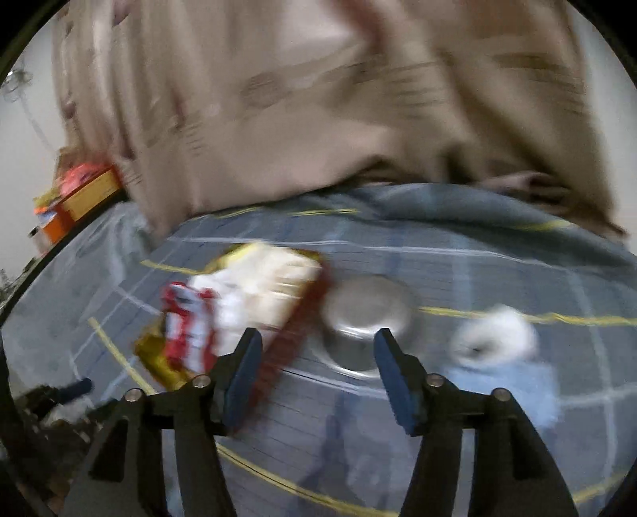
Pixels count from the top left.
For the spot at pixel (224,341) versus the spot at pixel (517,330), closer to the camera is the spot at pixel (517,330).
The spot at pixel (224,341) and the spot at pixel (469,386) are 24 cm apart.
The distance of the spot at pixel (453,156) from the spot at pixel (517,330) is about 25 cm.
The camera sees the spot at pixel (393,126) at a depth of 36 cm.
